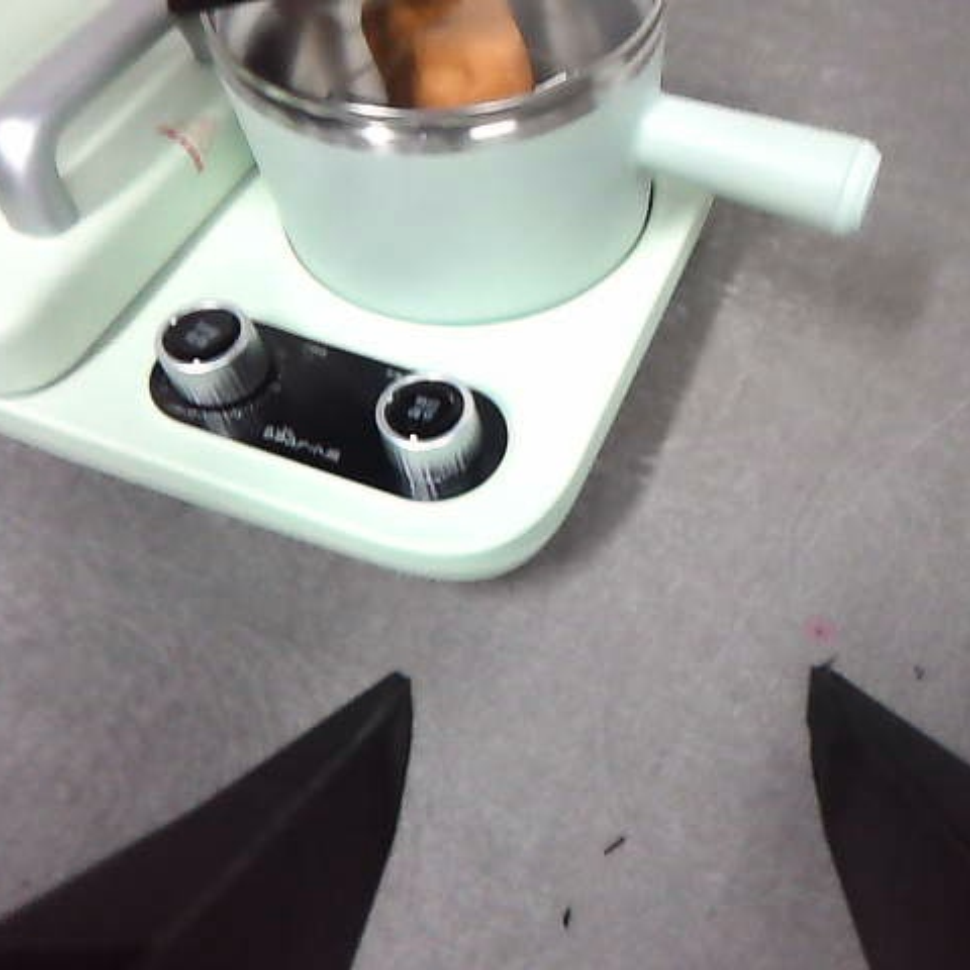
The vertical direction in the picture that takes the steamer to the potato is up.
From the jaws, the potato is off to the left as seen in the photo.
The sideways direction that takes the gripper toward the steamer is left.
